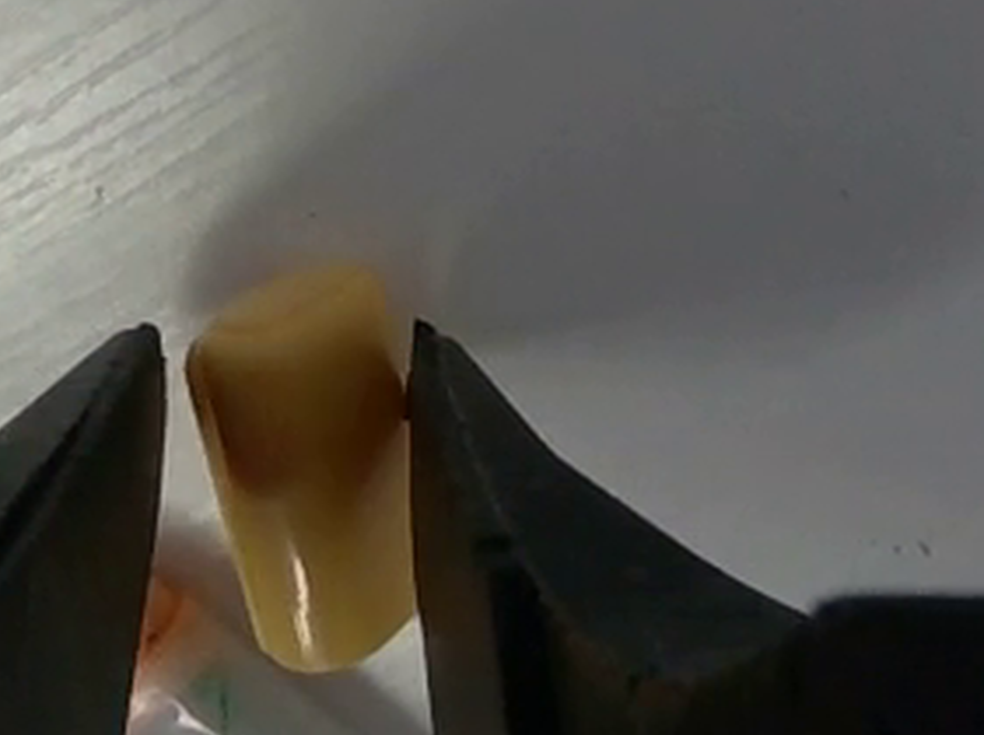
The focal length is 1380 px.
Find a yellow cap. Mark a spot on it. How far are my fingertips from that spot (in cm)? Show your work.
Where the fingertips would meet: at (280, 367), depth ≈ 14.9 cm
Yellow cap: at (302, 502), depth ≈ 14.2 cm
Ahead = object depth - fingertip depth = 14.2 - 14.9 = -0.7 cm
Right of the fingertips ≈ 0.3 cm
Down from the fingertips ≈ 1.3 cm
Total distance = √(ahead² + right² + down²) = √((-0.7)² + 0.3² + 1.3²) = 1.5 cm
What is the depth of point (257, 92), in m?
0.150
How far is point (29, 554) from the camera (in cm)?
9.1
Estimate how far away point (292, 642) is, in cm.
14.7
